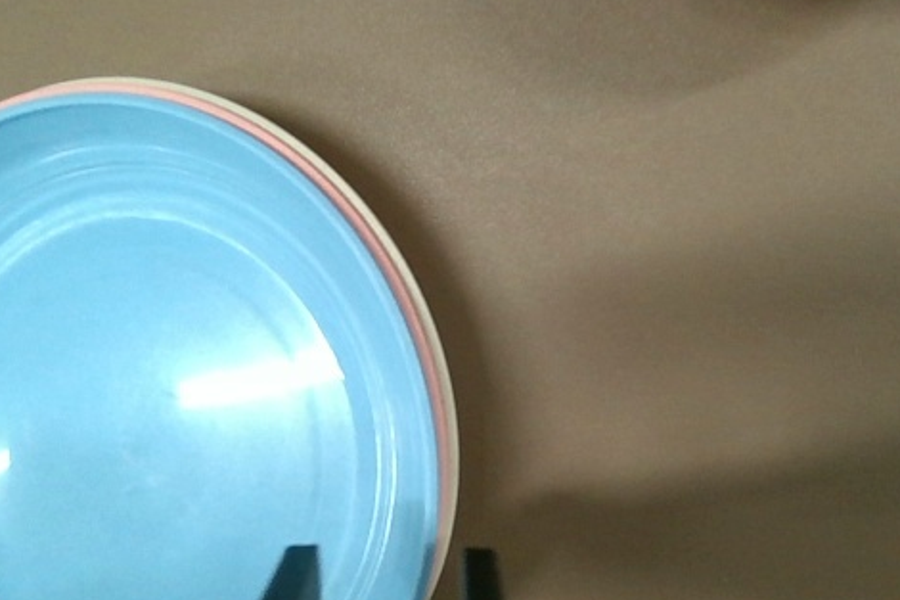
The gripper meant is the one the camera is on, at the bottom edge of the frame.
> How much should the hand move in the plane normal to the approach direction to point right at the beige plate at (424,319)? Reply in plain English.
In the end effector's frame, pointing the fingers straight at the beige plate at (424,319) calls for a shift of 0.3 in to the right and 2.3 in up.
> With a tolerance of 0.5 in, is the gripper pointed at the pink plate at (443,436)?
no
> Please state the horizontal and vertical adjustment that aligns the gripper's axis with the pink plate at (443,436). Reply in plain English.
Aligning the claw with the pink plate at (443,436) in the gripper's own frame takes 0.5 in to the right and 1.1 in up.
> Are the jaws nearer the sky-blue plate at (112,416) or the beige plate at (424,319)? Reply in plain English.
The beige plate sits closer.
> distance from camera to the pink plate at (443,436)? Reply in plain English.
The pink plate at (443,436) sits about 7.4 in away.
